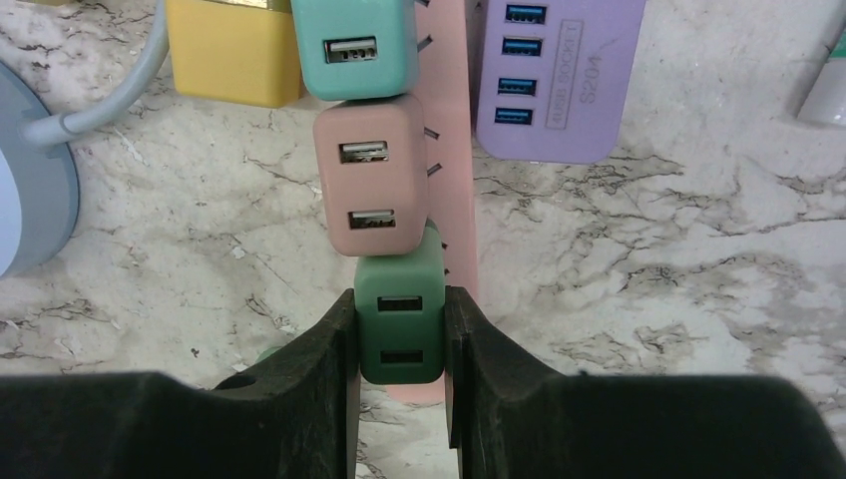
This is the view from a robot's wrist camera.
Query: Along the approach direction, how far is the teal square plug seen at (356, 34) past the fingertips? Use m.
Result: 0.018 meters.
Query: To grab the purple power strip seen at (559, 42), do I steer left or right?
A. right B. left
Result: A
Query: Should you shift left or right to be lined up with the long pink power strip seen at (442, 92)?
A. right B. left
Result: A
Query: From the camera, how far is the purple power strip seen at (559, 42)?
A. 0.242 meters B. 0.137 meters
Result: B
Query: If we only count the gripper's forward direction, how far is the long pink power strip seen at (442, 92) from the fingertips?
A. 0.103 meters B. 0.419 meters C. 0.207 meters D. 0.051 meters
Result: D
